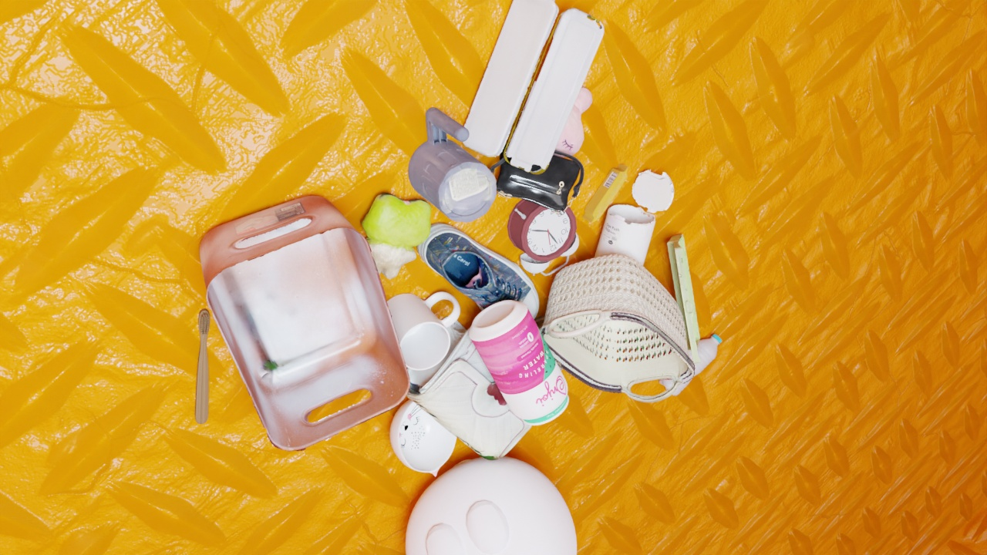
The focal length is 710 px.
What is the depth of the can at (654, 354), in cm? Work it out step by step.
Edge pixels: (614, 352), (687, 352)
Actual size ≈ 12.5 cm
Apparent size = 687 - 614 = 73 px
Depth = focal length · actual size / apparent size = 710 · 12.5 / 73 = 121.6 cm
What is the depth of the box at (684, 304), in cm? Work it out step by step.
Edge pixels: (674, 235), (696, 364)
Actual size ≈ 20.9 cm
Apparent size = √((696 - 674)² + (364 - 235)²) = 131 px
Depth = focal length · actual size / apparent size = 710 · 20.9 / 131 = 113.3 cm
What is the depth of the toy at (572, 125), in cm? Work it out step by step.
Edge pixels: (589, 90), (564, 154)
Actual size ≈ 9.4 cm
Apparent size = √((589 - 564)² + (154 - 90)²) = 69 px
Depth = focal length · actual size / apparent size = 710 · 9.4 / 69 = 96.7 cm
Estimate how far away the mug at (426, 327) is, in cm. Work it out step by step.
Edge pixels: (414, 294), (414, 370)
Actual size ≈ 10.5 cm
Apparent size = 370 - 294 = 76 px
Depth = focal length · actual size / apparent size = 710 · 10.5 / 76 = 98.1 cm
